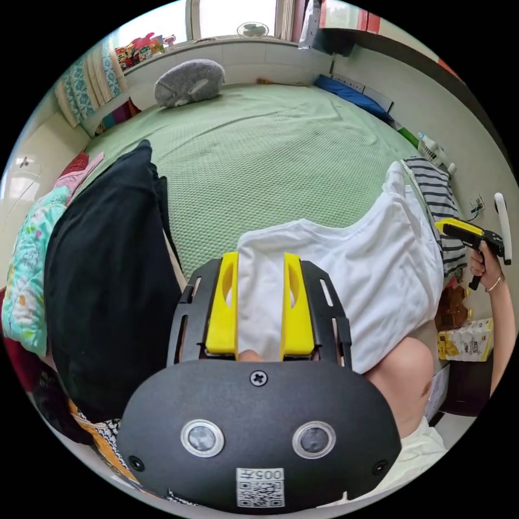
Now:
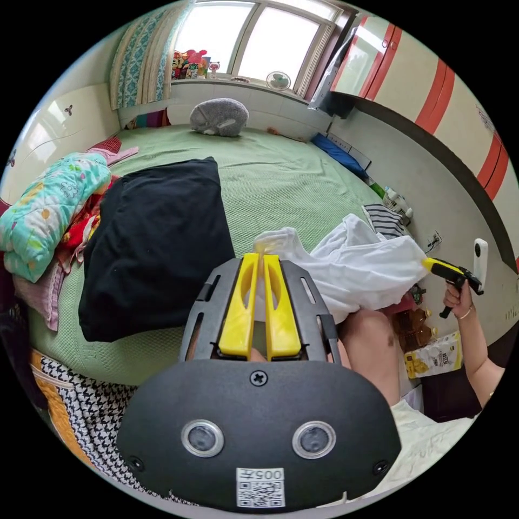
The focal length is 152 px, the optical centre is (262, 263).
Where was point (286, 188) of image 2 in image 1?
[288, 145]
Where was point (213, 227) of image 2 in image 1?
[142, 286]
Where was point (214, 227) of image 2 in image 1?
[144, 286]
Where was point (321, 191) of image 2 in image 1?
[343, 141]
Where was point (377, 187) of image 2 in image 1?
[407, 133]
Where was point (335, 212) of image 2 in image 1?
[369, 174]
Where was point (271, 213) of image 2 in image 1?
[266, 195]
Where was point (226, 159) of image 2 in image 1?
[197, 127]
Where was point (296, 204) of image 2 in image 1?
[307, 168]
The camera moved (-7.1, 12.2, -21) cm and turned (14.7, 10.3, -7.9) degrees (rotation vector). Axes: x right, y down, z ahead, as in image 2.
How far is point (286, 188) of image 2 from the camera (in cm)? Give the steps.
Match in image 1: (288, 145)
Lens distortion: too large to triangulate
Depth by eye ≈ 66.6 cm
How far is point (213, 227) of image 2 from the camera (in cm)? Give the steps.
Match in image 1: (142, 286)
Lens distortion: too large to triangulate
Depth by eye ≈ 32.6 cm
